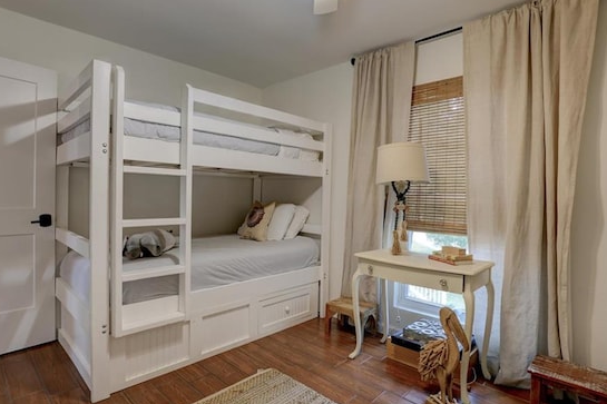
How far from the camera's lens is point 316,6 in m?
1.82

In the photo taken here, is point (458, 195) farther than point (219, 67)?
No

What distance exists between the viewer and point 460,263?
6.28 feet

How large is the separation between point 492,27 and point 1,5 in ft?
10.7

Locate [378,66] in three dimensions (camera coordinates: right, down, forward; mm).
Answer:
(618, -1121, 2692)

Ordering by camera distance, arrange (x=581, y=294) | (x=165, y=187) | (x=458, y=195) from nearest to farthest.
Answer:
(x=581, y=294) < (x=458, y=195) < (x=165, y=187)

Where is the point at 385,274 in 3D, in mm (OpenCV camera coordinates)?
(529, 463, 2090)

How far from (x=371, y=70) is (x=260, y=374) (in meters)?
2.43

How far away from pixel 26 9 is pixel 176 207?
5.73ft

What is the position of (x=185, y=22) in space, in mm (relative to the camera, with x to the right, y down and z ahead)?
(-857, -1305, 2407)

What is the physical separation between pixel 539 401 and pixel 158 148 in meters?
2.50

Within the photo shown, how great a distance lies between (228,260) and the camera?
7.69 ft

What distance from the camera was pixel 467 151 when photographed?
2.18 meters

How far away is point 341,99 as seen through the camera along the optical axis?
10.0 ft

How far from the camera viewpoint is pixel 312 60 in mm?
3012

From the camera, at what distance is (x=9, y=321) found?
2.28 meters

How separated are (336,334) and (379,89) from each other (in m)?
2.03

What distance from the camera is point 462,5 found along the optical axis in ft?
6.72

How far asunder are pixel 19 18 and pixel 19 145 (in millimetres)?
899

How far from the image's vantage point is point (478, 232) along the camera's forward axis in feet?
6.99

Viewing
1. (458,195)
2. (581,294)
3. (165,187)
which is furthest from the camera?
(165,187)

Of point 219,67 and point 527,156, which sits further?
point 219,67

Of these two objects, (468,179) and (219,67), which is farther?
(219,67)
